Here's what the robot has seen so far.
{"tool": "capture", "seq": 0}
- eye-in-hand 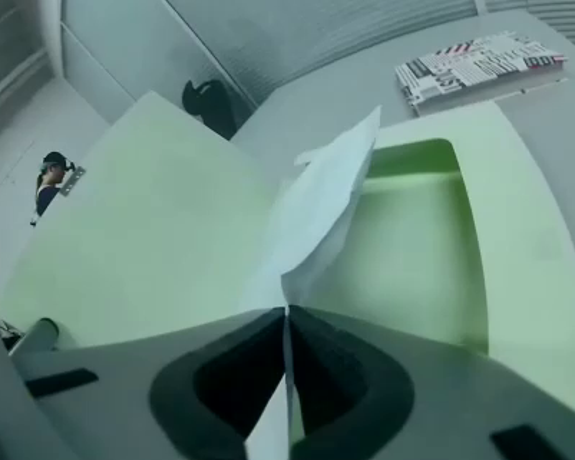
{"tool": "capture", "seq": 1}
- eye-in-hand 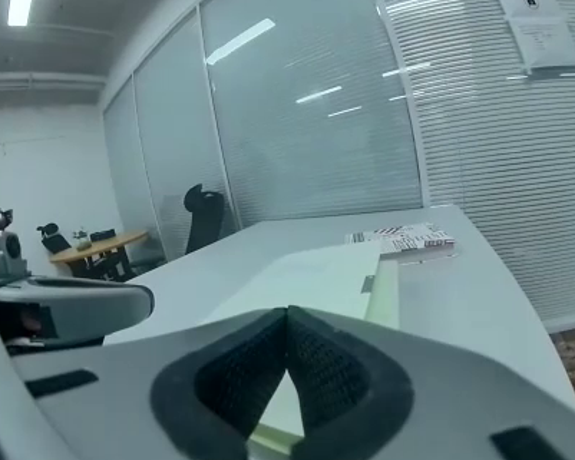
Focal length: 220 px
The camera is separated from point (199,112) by 129 centimetres.
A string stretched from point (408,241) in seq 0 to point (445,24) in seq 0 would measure 72 centimetres.
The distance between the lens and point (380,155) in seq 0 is 21 centimetres.
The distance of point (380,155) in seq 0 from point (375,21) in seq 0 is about 69 centimetres.
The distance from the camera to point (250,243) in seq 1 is 88 centimetres.
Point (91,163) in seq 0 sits 19 centimetres from the camera.
